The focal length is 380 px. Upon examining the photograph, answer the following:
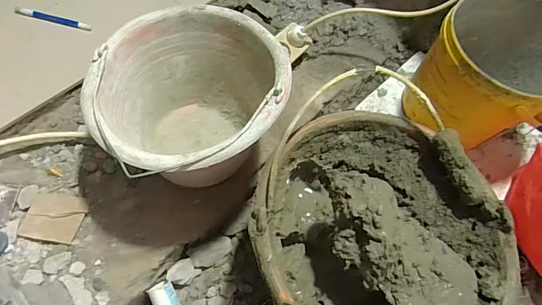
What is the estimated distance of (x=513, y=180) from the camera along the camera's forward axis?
2.148 feet

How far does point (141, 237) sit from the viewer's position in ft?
1.68

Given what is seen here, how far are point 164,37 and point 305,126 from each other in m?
0.24

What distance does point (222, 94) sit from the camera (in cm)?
61.2

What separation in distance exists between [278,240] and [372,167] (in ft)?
0.51

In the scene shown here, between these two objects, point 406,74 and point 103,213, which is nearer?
point 103,213

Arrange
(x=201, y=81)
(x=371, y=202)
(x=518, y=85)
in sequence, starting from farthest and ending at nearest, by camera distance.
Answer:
(x=518, y=85), (x=201, y=81), (x=371, y=202)

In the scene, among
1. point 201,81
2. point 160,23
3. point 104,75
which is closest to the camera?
point 104,75

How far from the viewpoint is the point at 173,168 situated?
0.39m

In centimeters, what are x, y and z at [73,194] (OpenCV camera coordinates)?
(-28.6, 6.0, 53.4)

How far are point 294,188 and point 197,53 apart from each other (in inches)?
9.74

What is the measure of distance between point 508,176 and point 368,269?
1.420 feet

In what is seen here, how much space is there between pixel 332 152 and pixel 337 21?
1.290 feet

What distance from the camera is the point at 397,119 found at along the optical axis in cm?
49.7

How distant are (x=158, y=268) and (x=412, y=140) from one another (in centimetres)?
37.1

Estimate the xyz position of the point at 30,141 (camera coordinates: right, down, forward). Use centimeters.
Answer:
(-37.2, -1.6, 55.8)

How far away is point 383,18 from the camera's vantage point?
0.77 metres

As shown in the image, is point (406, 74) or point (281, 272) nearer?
point (281, 272)

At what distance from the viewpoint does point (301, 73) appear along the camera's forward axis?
69.8cm

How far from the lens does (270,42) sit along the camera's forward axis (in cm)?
48.3

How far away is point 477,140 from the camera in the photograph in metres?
0.64

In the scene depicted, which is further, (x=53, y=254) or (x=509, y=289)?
(x=53, y=254)

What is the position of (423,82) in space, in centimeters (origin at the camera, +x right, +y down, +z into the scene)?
(24.1, -11.2, 62.8)
